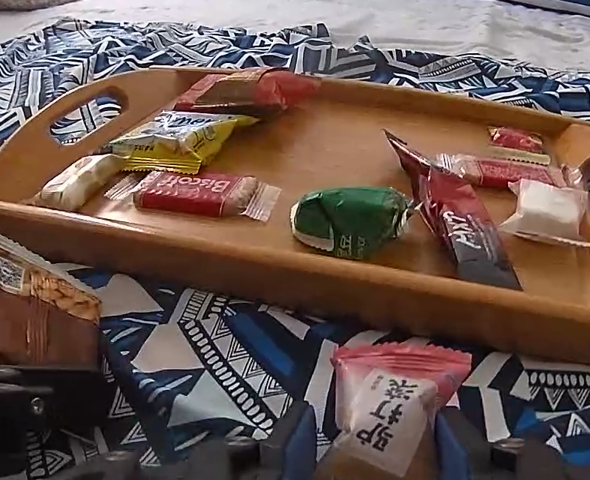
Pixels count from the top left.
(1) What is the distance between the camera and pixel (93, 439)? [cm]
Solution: 17.2 centimetres
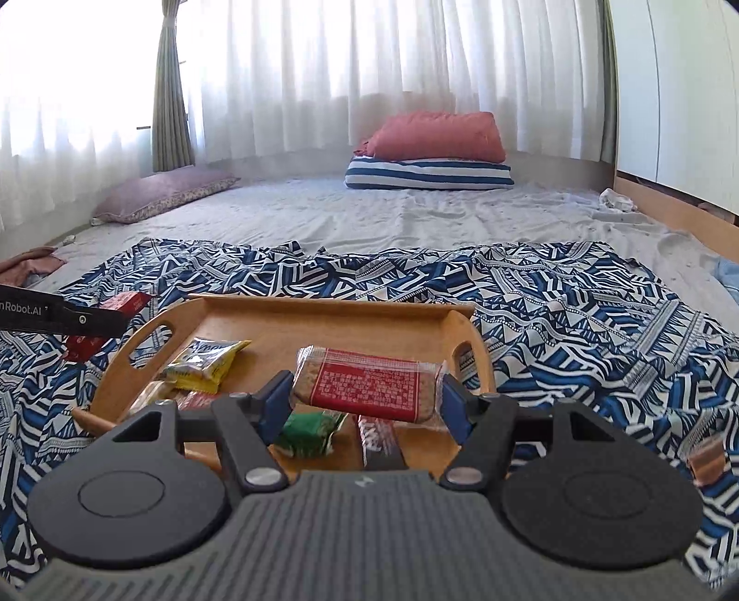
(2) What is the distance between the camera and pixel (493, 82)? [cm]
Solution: 132.2 centimetres
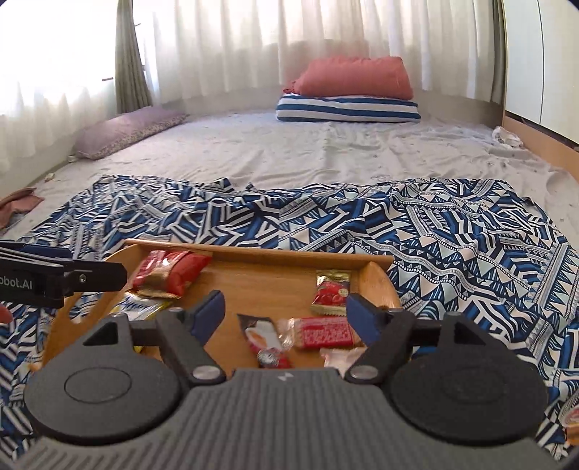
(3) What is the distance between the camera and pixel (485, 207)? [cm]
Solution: 43.4 centimetres
